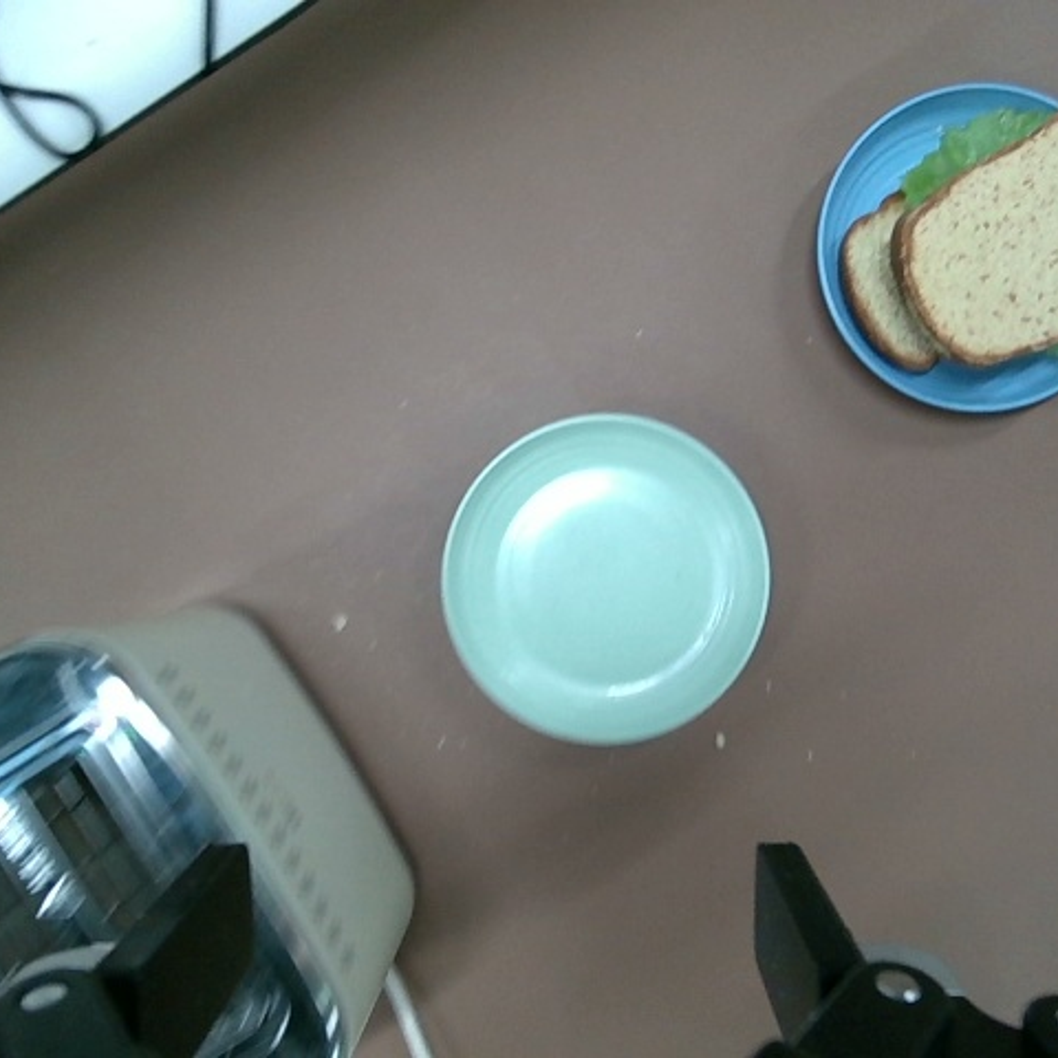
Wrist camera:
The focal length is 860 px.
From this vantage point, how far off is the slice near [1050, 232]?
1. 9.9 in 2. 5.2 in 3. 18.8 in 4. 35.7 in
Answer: 3
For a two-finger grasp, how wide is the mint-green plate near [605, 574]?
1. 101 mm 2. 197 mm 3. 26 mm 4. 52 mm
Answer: 2
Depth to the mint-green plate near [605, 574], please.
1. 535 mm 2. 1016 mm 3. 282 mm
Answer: 1
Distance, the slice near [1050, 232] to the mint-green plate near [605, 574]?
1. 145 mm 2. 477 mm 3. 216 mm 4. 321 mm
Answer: 4
